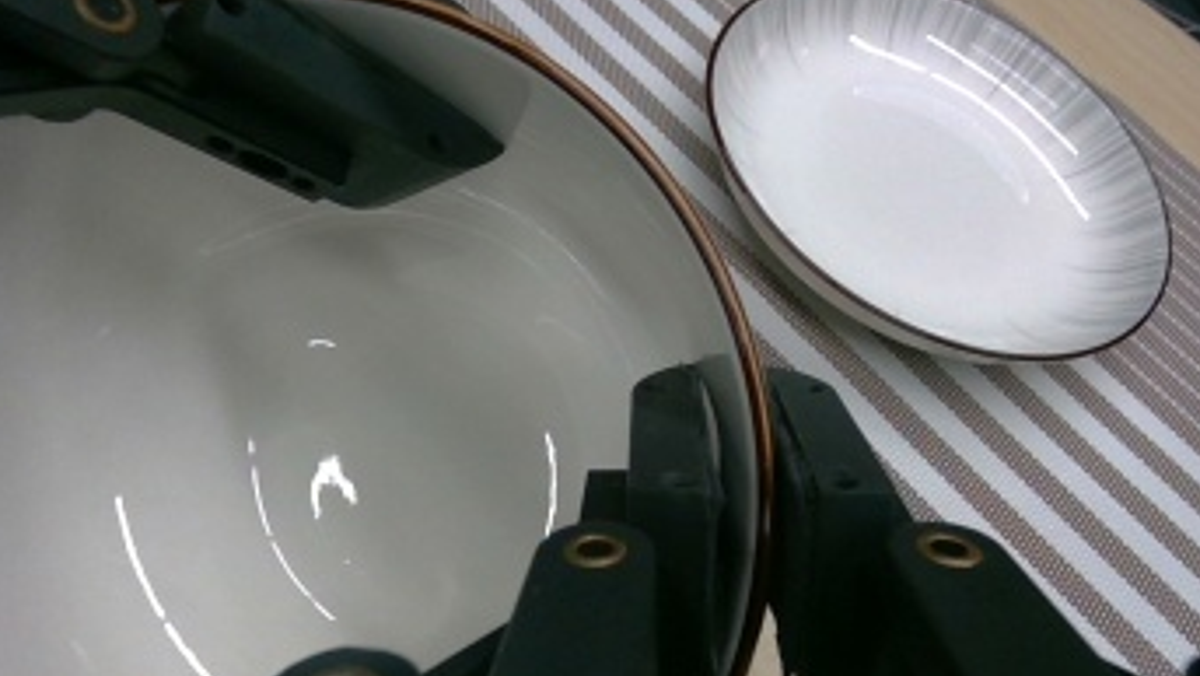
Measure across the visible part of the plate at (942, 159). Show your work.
Actual size ≈ 17.8 cm
Opposite edges: (710, 61), (1164, 288)
Size in pixels = √((1164 - 710)² + (288 - 61)²) = 508 px
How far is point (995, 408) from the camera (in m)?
0.263
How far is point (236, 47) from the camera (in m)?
0.076
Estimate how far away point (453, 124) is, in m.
0.091
